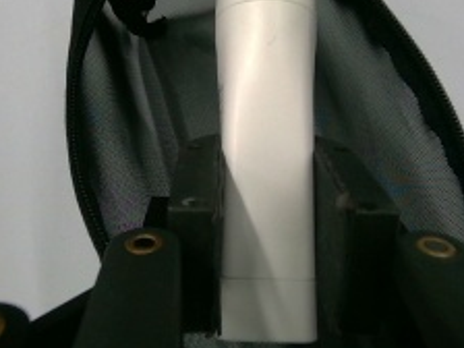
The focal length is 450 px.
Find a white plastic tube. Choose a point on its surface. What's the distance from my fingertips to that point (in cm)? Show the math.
Where the fingertips would meet: at (254, 164), depth ≈ 11.2 cm
White plastic tube: at (264, 77), depth ≈ 10.2 cm
Ahead = object depth − fingertip depth = 10.2 − 11.2 = -1.0 cm
Right of the fingertips ≈ 0.1 cm
Down from the fingertips ≈ -2.0 cm
Total distance = √(ahead² + right² + down²) = √((-1.0)² + 0.1² + (-2.0)²) = 2.2 cm
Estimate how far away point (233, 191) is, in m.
0.092
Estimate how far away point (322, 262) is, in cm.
8.5
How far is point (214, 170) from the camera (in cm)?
8.7
